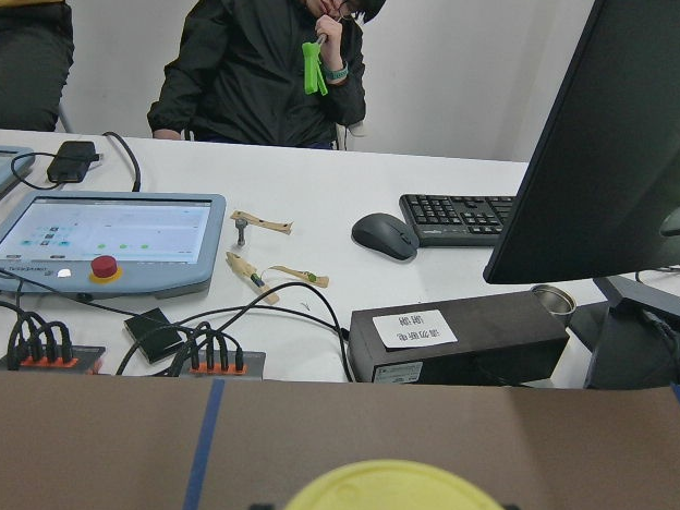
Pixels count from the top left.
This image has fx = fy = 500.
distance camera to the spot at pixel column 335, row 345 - 0.60m
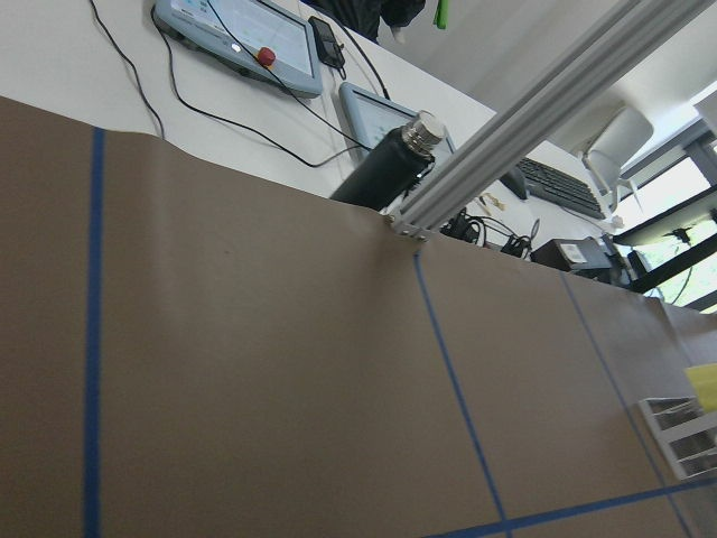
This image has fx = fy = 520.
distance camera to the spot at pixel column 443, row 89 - 1.40m
